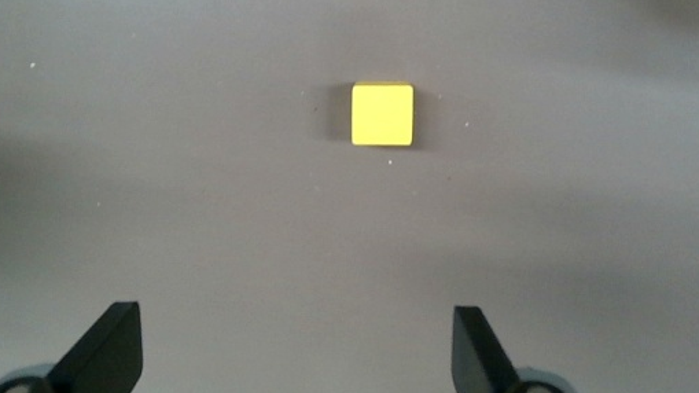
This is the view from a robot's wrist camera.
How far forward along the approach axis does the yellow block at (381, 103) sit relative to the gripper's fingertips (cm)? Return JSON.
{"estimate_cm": 28.3}
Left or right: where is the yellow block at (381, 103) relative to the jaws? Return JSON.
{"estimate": "right"}
